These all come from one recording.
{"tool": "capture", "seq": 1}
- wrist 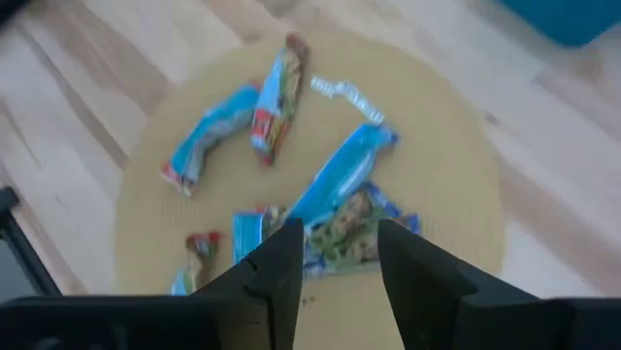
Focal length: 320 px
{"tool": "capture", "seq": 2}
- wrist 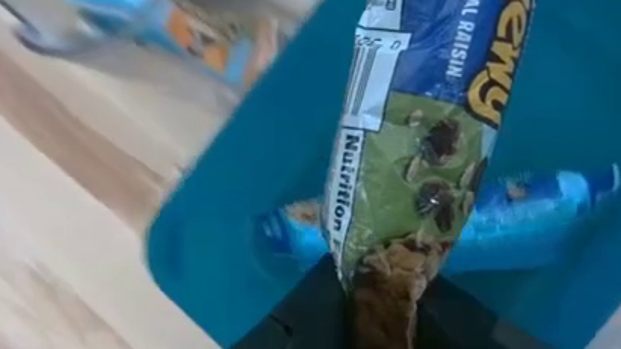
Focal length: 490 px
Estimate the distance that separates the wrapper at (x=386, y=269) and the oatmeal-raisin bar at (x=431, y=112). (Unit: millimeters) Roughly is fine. 27 mm
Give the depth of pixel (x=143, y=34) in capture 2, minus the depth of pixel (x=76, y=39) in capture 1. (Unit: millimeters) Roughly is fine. -171 mm
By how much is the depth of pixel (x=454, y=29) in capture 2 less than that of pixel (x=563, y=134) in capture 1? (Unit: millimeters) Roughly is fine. 193 mm
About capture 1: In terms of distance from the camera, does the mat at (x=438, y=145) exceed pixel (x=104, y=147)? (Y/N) N
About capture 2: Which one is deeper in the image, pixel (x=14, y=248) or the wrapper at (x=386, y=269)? pixel (x=14, y=248)
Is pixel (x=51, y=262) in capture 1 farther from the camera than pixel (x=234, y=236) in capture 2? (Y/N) Y
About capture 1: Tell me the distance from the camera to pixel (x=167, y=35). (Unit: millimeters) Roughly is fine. 364 mm
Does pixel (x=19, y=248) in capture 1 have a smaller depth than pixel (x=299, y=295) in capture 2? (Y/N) N
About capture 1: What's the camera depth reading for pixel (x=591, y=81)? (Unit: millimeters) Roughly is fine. 279 mm
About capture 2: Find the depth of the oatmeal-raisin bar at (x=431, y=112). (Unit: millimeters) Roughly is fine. 82 mm
